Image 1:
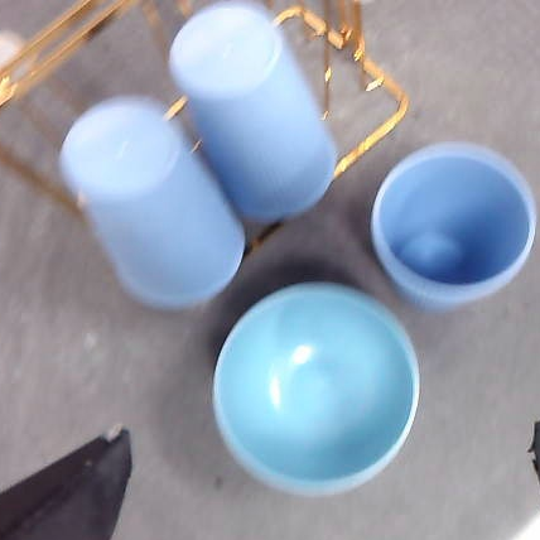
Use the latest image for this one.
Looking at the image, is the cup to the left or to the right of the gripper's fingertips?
right
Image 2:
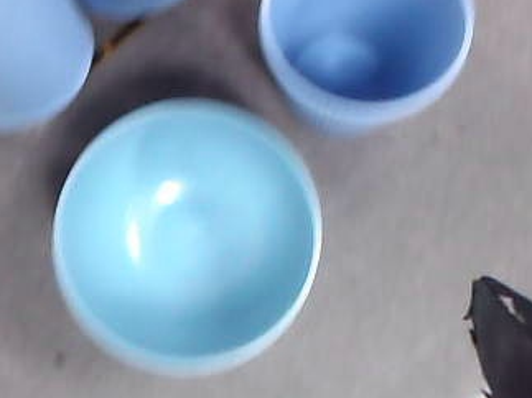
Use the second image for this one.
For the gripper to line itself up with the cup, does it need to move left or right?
right
